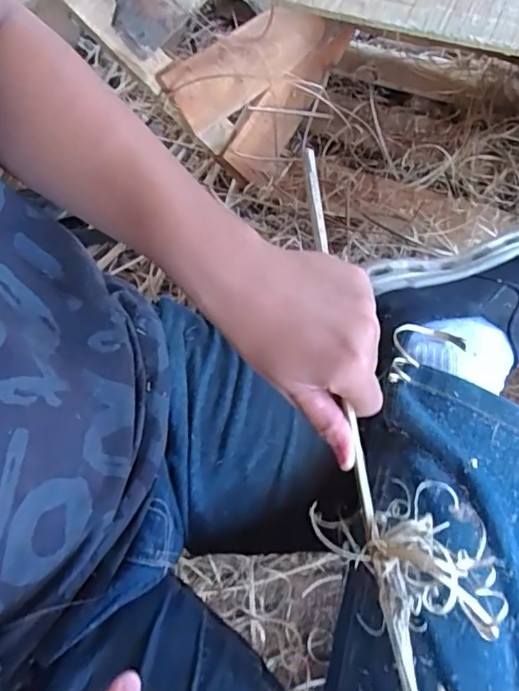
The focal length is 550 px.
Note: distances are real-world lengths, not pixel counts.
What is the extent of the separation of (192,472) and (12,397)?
16.4 cm

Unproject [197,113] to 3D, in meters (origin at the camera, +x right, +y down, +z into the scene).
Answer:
(-0.075, -0.289, 0.674)

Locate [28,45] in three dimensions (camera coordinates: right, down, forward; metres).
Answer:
(-0.127, -0.167, 0.311)

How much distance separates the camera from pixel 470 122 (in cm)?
71.6

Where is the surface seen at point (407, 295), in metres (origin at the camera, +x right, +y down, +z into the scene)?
(0.124, -0.042, 0.447)

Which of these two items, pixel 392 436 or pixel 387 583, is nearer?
pixel 387 583

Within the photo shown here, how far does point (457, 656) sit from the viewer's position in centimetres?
34.0

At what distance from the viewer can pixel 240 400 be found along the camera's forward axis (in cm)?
44.3

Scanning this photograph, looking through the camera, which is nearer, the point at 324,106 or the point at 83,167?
the point at 83,167

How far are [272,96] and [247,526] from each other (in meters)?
0.55

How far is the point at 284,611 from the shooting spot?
611 millimetres

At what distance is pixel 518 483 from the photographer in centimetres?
40.4

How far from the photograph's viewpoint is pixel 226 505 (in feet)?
1.47

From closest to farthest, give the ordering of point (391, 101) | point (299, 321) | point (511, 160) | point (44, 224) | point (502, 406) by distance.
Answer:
point (299, 321) → point (44, 224) → point (502, 406) → point (511, 160) → point (391, 101)

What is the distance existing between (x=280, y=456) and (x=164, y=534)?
0.317ft

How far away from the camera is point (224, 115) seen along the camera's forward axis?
27.02 inches

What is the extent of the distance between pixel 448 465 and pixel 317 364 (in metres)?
0.15

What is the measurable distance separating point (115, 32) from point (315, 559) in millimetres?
620

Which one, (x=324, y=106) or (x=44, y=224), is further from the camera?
(x=324, y=106)

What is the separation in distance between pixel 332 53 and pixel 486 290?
0.53m

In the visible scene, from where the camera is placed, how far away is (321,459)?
1.419 feet

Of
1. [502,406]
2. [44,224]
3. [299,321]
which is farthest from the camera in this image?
[502,406]

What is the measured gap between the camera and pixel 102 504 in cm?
37.0
